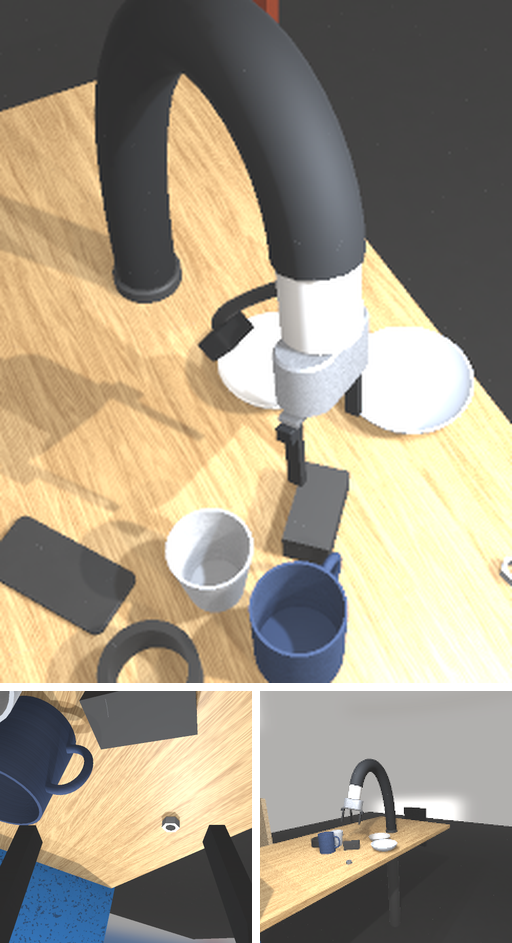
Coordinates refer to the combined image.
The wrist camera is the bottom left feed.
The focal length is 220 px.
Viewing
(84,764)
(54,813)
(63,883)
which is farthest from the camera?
(63,883)

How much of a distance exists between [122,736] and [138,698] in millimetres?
39

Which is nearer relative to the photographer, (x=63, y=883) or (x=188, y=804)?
(x=188, y=804)

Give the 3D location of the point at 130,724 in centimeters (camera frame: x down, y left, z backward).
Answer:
(-8.3, -0.4, -19.6)

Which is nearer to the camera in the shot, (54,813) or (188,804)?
(188,804)

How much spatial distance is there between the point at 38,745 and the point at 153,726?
110 millimetres

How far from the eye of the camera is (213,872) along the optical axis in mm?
116

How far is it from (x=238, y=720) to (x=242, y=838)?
5.774 ft

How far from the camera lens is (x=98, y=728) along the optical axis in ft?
0.676

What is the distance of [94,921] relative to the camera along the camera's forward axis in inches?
25.52

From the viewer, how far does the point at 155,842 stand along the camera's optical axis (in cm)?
43.9

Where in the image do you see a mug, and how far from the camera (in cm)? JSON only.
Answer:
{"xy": [22, 758], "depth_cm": 19.4}

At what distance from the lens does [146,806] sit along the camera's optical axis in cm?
35.3

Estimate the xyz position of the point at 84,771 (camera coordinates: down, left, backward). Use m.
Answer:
(-0.047, 0.042, -0.222)

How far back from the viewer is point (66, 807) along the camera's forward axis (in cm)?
39.4

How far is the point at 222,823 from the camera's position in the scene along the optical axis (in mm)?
354

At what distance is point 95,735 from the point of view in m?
0.212

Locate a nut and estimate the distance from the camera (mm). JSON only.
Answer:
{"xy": [171, 821], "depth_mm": 356}

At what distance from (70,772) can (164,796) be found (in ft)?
0.467

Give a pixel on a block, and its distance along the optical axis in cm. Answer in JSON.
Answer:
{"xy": [139, 715], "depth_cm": 18.9}
